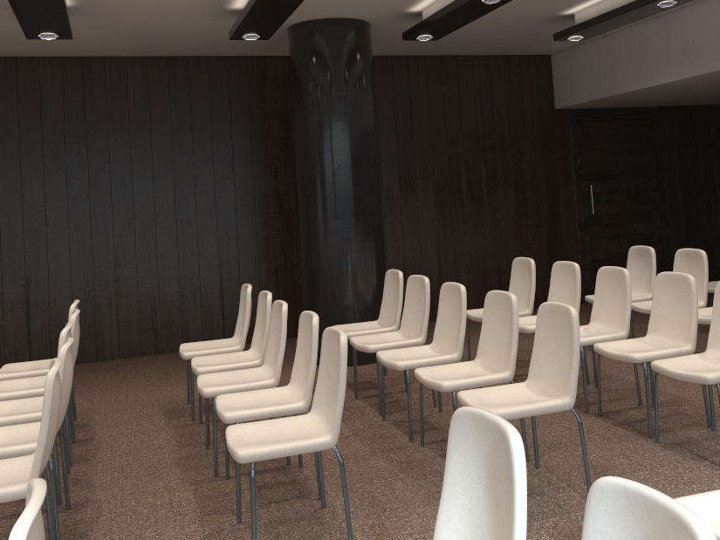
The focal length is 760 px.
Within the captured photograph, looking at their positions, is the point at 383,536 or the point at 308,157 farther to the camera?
the point at 308,157

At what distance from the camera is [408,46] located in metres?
8.31

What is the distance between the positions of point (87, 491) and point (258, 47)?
496 cm

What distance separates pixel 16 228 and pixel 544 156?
20.0 ft

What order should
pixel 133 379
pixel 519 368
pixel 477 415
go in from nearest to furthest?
1. pixel 477 415
2. pixel 519 368
3. pixel 133 379

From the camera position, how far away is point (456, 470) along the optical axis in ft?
7.43

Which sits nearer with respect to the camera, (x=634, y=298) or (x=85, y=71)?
(x=634, y=298)

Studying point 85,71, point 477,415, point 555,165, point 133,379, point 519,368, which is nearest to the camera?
point 477,415

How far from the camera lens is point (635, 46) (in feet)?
25.9

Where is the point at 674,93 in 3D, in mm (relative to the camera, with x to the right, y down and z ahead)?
(3608, -2014, 8589)

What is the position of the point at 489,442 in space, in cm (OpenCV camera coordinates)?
(35, 46, 214)

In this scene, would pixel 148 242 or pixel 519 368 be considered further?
pixel 148 242

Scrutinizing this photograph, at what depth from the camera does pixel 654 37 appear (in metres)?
7.61

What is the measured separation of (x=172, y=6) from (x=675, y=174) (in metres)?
7.09

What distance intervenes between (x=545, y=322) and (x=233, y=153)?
507 cm

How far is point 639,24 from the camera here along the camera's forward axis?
7799mm

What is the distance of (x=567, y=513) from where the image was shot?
369 centimetres

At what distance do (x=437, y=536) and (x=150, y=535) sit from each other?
1935 mm

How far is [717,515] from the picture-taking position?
2.47 metres

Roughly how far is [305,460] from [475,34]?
5056mm

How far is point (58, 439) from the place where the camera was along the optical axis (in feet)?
17.7

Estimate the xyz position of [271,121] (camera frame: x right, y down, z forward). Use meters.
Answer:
(-0.98, -1.65, 8.39)

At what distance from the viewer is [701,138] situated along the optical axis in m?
10.2
